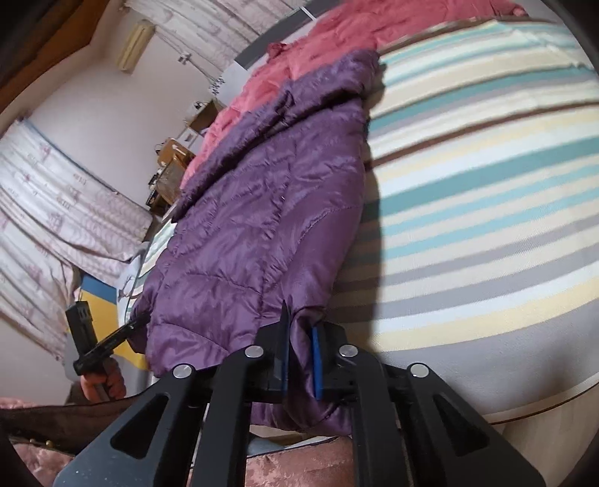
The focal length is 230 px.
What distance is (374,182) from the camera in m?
0.181

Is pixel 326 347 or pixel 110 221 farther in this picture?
pixel 110 221

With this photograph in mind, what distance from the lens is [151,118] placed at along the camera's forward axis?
2.024m

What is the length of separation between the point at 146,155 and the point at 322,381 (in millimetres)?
2762

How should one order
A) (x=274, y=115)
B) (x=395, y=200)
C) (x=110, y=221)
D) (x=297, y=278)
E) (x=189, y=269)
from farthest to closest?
(x=110, y=221), (x=274, y=115), (x=189, y=269), (x=395, y=200), (x=297, y=278)

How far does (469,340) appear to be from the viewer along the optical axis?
0.292ft

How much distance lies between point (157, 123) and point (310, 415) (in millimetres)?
3102

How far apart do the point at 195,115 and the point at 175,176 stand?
126.2 centimetres

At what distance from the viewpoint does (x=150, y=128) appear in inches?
79.78

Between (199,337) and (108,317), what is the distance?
1.587 meters

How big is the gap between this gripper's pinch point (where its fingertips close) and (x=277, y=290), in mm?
19

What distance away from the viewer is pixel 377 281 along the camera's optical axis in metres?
0.142

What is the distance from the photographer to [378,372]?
67 mm

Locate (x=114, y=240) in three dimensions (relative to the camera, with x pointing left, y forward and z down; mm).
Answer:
(1530, 1460, -82)

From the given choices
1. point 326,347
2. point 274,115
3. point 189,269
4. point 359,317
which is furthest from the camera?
point 274,115

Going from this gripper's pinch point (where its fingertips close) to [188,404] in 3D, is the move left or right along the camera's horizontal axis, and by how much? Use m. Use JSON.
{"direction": "left", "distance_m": 0.036}

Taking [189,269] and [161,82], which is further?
[161,82]

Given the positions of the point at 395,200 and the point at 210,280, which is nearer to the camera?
the point at 395,200

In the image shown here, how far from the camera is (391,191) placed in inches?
6.54

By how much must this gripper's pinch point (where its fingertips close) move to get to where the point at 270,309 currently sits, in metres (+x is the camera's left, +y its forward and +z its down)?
(0.017, 0.003, -0.001)

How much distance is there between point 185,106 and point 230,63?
0.913 meters

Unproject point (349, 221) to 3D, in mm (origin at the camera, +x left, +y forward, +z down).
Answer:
(-31, 137, -17)

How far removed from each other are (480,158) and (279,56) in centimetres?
204.5

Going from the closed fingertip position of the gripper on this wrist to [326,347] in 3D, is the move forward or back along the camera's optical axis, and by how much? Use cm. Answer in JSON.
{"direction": "back", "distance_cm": 4.3}

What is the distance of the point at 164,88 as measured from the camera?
203.5 centimetres

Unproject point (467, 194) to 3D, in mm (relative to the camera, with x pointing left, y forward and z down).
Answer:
(-115, 121, -37)

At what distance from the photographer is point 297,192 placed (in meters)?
0.179
